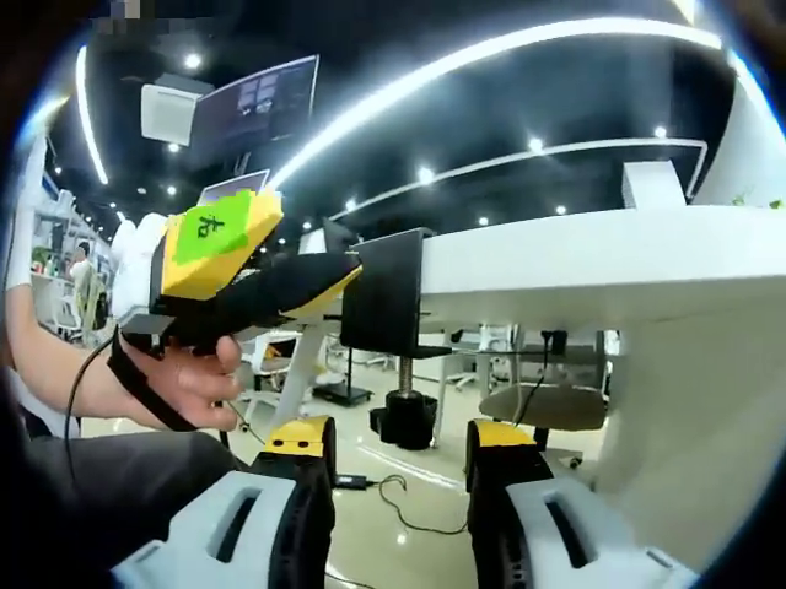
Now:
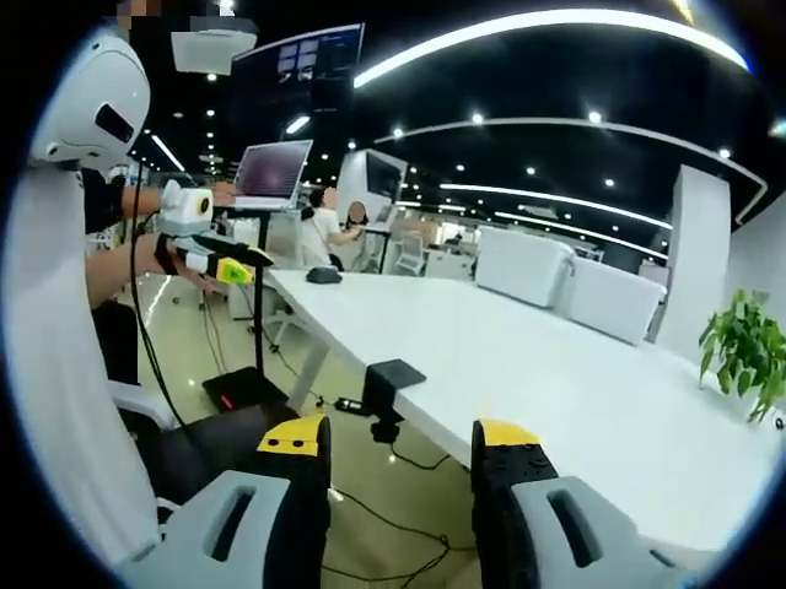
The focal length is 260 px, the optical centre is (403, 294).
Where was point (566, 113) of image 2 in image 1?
[510, 149]
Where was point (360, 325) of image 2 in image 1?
hidden
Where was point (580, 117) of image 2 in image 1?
[522, 149]
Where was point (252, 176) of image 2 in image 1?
hidden
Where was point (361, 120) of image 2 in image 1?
[317, 196]
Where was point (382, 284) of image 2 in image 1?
hidden
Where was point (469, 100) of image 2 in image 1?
[419, 157]
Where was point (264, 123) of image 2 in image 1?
[223, 160]
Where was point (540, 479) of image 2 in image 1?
on the gripper
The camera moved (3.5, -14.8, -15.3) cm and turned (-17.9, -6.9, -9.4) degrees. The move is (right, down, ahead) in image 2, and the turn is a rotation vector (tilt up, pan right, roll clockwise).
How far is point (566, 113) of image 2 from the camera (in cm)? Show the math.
Match in image 1: (510, 149)
Lens distortion: too large to triangulate
Estimated depth ≈ 204.4 cm
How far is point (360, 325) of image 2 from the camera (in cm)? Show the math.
Match in image 1: hidden, so can't triangulate
Estimated depth ≈ 41.6 cm
